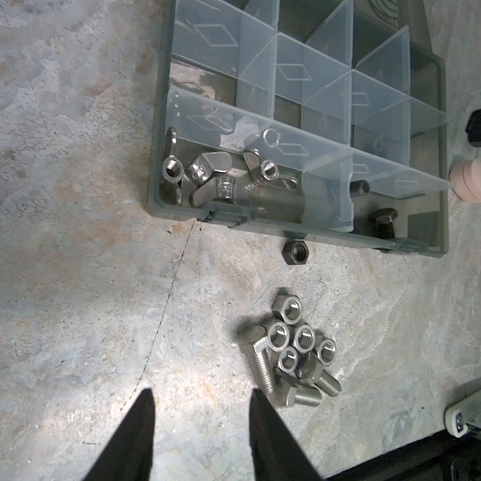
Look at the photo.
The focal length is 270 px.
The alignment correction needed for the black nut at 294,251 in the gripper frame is 9 cm to the right and 3 cm down.
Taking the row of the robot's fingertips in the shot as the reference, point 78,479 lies below it.
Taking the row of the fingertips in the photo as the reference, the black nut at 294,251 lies above it.
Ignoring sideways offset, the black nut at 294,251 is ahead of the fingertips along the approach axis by 16 cm.
